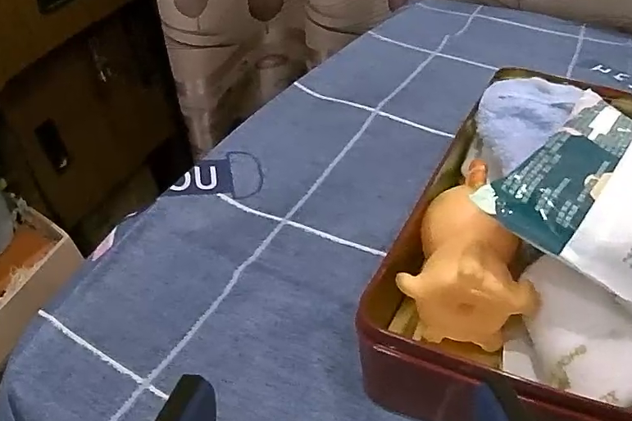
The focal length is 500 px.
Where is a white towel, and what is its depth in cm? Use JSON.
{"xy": [590, 354], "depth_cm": 16.9}
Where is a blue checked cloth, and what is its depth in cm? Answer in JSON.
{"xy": [221, 288], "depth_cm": 25.7}
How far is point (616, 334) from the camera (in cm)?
16.8
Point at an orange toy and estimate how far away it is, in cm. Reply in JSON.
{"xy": [459, 280], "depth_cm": 19.2}
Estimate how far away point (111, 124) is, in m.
0.761
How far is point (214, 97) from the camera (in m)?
0.700
